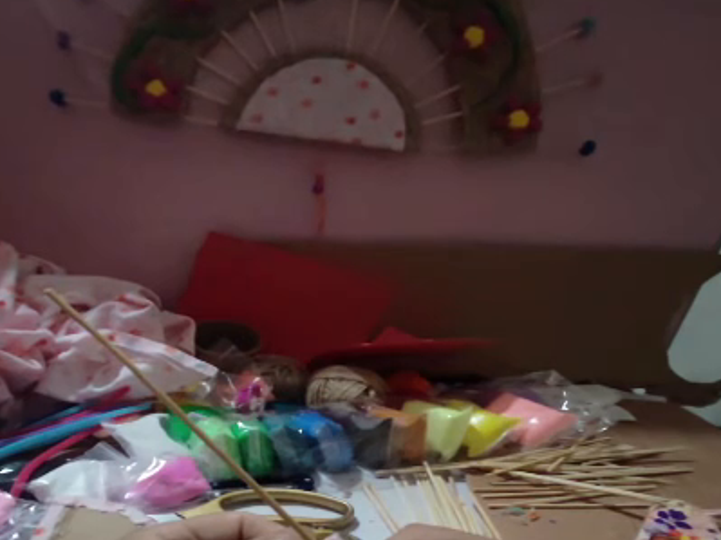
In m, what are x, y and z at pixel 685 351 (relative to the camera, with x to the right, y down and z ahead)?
(0.962, 0.335, 1.840)

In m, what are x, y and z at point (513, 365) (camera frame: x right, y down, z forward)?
(0.165, 0.136, 0.633)

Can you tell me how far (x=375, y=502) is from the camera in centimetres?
35.3

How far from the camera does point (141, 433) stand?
14.95 inches

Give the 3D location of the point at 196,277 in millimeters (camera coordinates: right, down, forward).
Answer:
(-160, 6, 571)

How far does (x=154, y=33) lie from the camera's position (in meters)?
0.517

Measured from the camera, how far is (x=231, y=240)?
563mm

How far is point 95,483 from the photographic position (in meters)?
0.309

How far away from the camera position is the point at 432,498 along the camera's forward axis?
0.363 m

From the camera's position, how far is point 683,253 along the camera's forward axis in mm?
668

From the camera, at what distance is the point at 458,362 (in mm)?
612

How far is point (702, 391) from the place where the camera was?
0.705m
